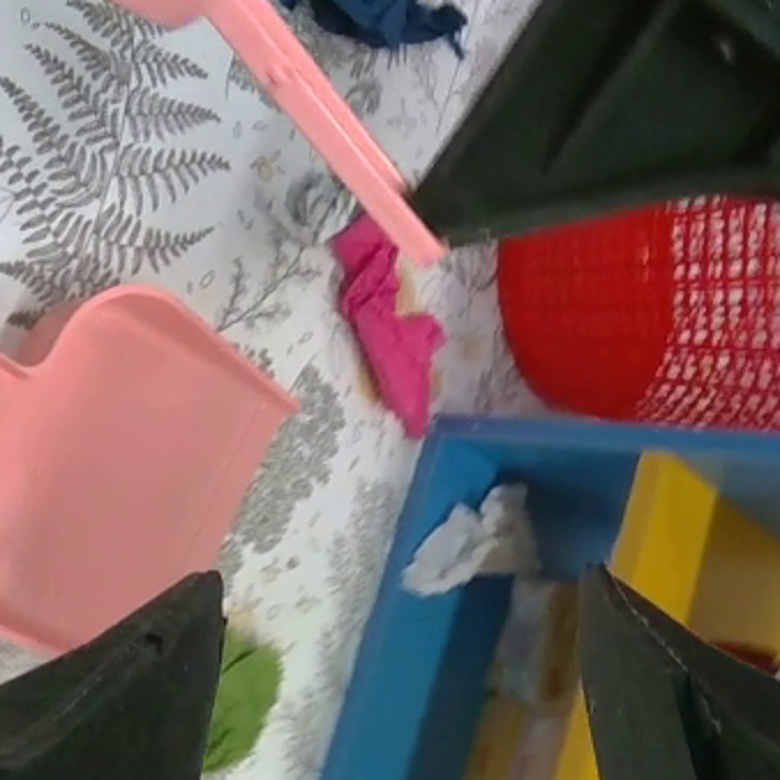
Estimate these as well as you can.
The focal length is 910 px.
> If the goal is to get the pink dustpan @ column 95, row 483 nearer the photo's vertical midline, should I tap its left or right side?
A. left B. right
A
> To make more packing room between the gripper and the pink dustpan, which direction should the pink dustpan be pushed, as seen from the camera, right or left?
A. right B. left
B
